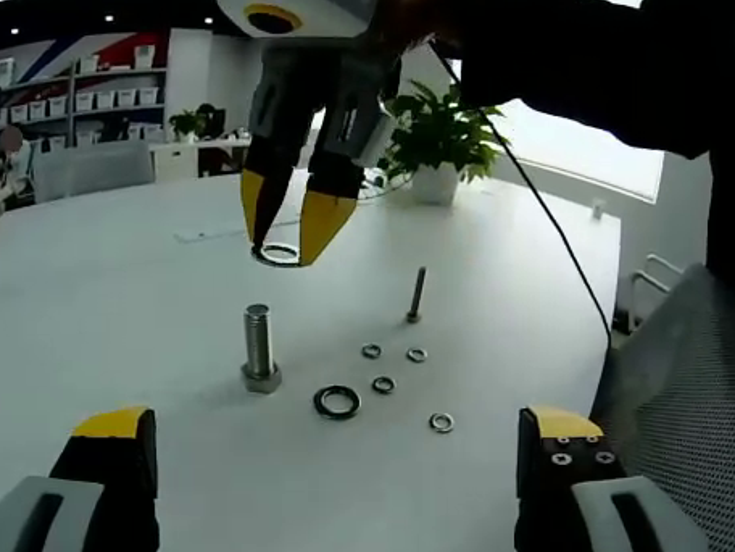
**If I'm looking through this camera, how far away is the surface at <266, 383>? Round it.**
approximately 24 centimeters

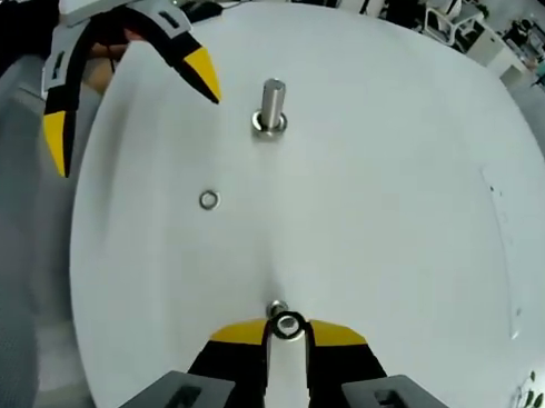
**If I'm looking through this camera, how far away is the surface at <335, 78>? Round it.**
approximately 29 centimeters

